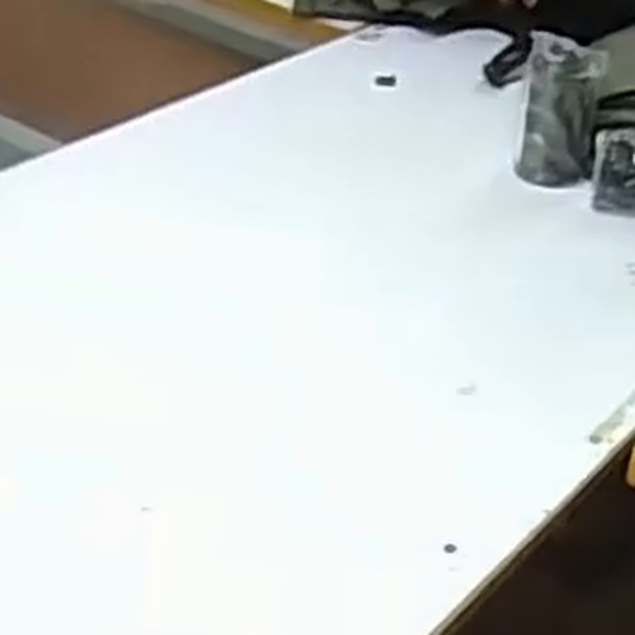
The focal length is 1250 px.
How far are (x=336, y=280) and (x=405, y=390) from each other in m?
0.160

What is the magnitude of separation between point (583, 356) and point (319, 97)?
472 millimetres

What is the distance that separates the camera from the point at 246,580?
0.752 meters

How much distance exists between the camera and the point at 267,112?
1259mm

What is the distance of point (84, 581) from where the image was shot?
74.5 centimetres

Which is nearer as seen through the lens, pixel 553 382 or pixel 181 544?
pixel 181 544

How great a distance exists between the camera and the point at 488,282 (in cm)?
104.3

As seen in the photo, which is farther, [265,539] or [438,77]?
[438,77]

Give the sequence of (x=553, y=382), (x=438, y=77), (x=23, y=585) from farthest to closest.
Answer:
(x=438, y=77)
(x=553, y=382)
(x=23, y=585)

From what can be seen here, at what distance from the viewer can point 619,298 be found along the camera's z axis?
3.327 feet

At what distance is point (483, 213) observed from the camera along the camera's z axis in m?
1.132

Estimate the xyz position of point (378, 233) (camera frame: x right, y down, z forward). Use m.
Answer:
(0.055, -0.073, 1.101)

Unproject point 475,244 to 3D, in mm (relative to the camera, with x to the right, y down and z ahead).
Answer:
(138, -63, 1089)

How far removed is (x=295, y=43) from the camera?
143.5 centimetres

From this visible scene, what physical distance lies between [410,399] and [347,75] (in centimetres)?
53.5

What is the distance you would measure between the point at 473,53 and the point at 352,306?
1.622 feet

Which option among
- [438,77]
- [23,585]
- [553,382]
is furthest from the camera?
[438,77]

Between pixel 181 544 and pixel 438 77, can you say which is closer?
pixel 181 544

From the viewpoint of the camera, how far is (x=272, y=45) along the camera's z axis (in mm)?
1440

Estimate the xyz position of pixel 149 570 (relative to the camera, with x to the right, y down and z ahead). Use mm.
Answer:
(-99, 151, 757)

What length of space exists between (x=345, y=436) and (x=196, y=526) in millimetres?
135

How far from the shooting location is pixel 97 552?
2.534ft

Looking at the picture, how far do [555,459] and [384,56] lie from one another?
672mm
